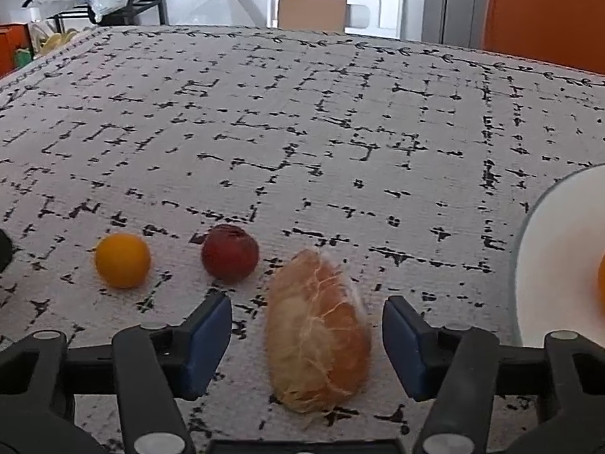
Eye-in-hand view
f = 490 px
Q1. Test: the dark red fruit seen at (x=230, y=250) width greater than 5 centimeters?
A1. nope

